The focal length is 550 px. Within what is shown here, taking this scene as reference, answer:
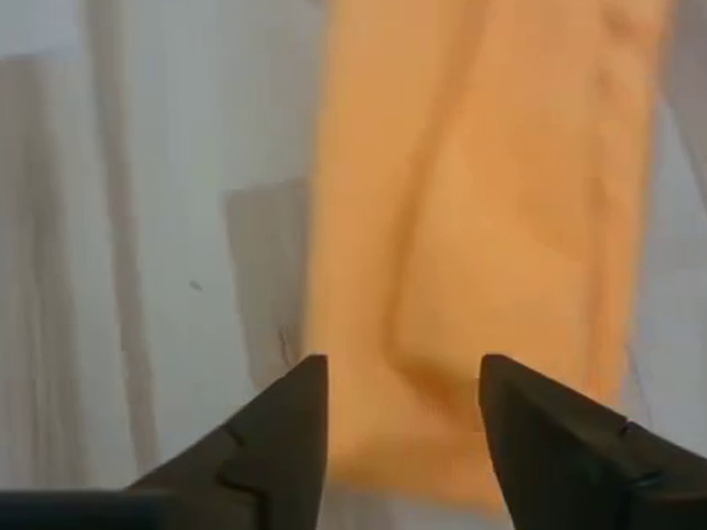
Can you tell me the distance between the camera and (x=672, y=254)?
0.645ft

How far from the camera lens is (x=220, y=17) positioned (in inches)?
8.63

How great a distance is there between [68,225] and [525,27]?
189mm

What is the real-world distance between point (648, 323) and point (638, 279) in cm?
1.6

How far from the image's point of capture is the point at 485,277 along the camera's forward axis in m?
0.187

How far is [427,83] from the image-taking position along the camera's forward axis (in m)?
0.208

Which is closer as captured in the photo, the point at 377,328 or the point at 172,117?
the point at 377,328

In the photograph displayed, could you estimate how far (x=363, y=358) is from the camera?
0.182 metres

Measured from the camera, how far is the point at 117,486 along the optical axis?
179mm

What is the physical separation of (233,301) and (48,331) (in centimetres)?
6.6

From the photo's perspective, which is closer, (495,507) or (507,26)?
(495,507)

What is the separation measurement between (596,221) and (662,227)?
26 mm

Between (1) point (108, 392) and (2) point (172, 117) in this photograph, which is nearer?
(1) point (108, 392)

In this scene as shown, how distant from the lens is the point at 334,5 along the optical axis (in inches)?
8.59

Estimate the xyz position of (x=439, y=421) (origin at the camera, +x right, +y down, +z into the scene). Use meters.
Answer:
(0.028, 0.051, 0.177)

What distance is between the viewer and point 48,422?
18.4 centimetres

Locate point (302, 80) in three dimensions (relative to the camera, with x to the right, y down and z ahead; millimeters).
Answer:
(-20, -71, 213)

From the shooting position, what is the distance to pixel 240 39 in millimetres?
217

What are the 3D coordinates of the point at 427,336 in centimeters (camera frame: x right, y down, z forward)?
(2.4, 2.4, 18.0)

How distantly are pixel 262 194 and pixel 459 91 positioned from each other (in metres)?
0.083

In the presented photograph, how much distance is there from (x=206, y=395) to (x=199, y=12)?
150mm
